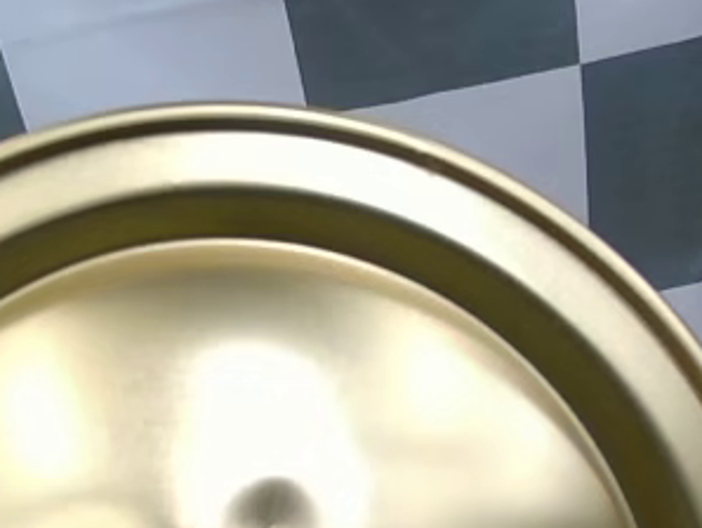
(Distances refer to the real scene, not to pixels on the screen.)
As the crow flies, the point at 232,300 to the point at 495,213 is 4.6 centimeters.
The depth at the point at 27,166 is 15.3 centimeters.
In camera coordinates, the point at 408,510 has a depth of 14.6 centimeters.
The camera sees the point at 495,213 at a depth of 15.4 centimeters.
Along the camera's viewing axis, the point at 8,248 is 15.0 centimeters out.
